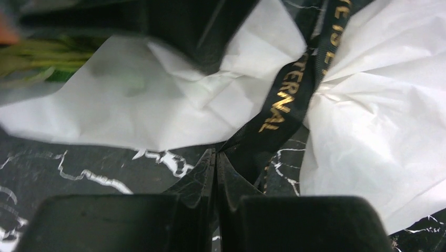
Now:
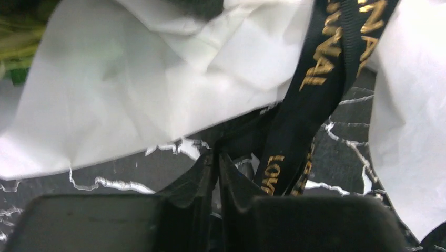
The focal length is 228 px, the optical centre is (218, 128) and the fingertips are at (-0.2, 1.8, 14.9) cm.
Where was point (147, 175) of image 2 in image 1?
[129, 176]
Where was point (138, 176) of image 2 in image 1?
[121, 175]
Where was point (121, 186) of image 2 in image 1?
[103, 181]
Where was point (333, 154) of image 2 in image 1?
[277, 187]
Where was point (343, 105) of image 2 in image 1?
[288, 152]
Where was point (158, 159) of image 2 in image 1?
[142, 164]
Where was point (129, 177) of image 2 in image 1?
[113, 175]
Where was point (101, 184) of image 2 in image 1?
[86, 176]
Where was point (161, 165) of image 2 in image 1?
[143, 169]
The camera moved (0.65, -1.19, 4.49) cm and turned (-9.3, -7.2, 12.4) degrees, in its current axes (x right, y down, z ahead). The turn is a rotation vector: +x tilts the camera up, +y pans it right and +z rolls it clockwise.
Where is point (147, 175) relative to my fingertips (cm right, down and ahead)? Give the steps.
Same point in image 1: (129, 176)
Lens distortion: small
Without the rotation = (129, 176) rotated by (9.3, 7.2, -12.4) degrees = (170, 151)
Disparity in y = 151 − 175 = -24 px
Pixels from centre = 151 − 128 = 23 px
Depth = (focal length × move down − pixels from centre × move ahead) / disparity = (228 × (-1.19) − 23 × 4.49) / (-24) = (-271.32 − 103.27) / (-24) = -374.59 / (-24) = 15.6 cm
Right of the camera = (x − centre x) × depth / focal length = (147 − 218) × 15.6 / 228 = -4.9 cm
Down from the camera = (y − centre y) × depth / focal length = (175 − 128) × 15.6 / 228 = 3.2 cm
From the fingertips = (right, down, depth) − fingertips = (-4.9, 3.2, 15.6) − (-0.2, 1.8, 14.9) = (-4.7, 1.4, 0.7) cm
If I closed now, would that point be between the fingertips? maybe
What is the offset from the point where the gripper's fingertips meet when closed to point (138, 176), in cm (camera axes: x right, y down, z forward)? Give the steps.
Same point in image 1: (121, 175)
Lens distortion: small
Without the rotation = (121, 175) rotated by (9.3, 7.2, -12.4) degrees = (163, 152)
Disparity in x = 163 − 138 = 25 px
Pixels from centre = 163 − 218 = -55 px
Depth = (focal length × move right − pixels from centre × move ahead) / disparity = (228 × 0.65 − (-55) × 4.49) / 25 = (148.2 − (-246.95)) / 25 = 395.15 / 25 = 15.8 cm
Right of the camera = (x − centre x) × depth / focal length = (138 − 218) × 15.8 / 228 = -5.5 cm
Down from the camera = (y − centre y) × depth / focal length = (176 − 128) × 15.8 / 228 = 3.3 cm
From the fingertips = (right, down, depth) − fingertips = (-5.5, 3.3, 15.8) − (-0.2, 1.8, 14.9) = (-5.3, 1.5, 0.9) cm
If I closed now, would that point be between the fingertips? no
